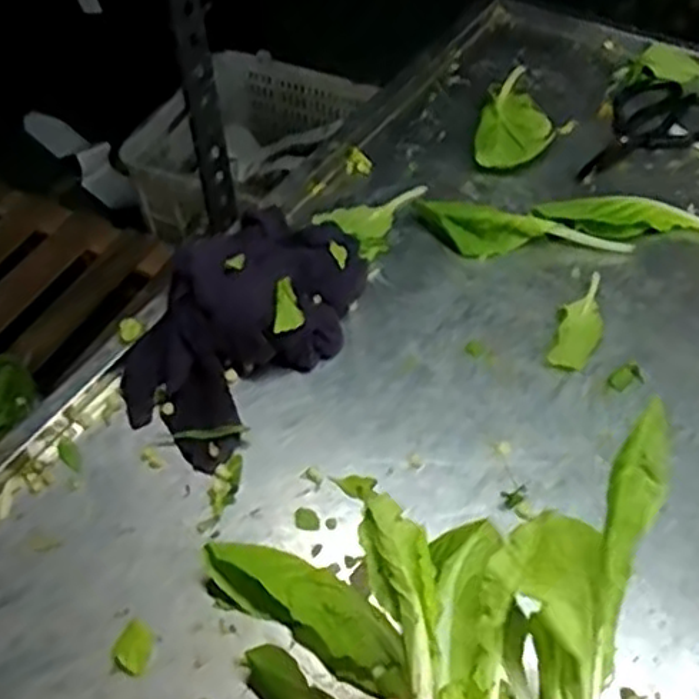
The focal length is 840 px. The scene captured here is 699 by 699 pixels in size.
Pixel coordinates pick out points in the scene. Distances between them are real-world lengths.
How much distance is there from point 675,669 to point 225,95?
1.786 m

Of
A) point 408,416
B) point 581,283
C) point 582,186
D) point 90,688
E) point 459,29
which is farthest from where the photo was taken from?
point 459,29

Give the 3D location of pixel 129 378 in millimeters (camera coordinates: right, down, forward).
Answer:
(-175, 23, 666)

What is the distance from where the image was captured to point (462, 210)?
74.4cm

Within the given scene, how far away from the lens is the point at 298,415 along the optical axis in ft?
2.131

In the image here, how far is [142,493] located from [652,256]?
47.4 centimetres

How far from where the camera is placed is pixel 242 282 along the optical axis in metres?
0.667

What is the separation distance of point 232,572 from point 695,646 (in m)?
0.297

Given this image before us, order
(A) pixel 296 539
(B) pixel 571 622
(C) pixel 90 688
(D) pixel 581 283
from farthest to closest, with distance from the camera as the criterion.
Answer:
(D) pixel 581 283 > (A) pixel 296 539 > (C) pixel 90 688 > (B) pixel 571 622

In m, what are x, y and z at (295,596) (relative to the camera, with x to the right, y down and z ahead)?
(-0.035, 0.159, 0.536)

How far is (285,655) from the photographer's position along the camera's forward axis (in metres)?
0.515

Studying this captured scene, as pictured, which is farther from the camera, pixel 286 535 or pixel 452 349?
pixel 452 349

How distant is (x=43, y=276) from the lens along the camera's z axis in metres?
1.798

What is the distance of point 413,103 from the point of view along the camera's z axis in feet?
2.936

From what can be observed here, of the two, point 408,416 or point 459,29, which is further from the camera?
point 459,29

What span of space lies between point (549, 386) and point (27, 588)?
16.14 inches

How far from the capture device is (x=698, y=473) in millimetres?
605

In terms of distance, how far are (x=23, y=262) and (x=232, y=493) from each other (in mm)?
1374

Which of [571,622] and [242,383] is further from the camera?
[242,383]

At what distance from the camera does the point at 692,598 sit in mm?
547

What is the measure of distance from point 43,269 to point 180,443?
4.286ft

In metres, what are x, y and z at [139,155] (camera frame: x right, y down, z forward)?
(-0.436, -0.403, 1.740)

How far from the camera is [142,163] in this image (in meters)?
1.752
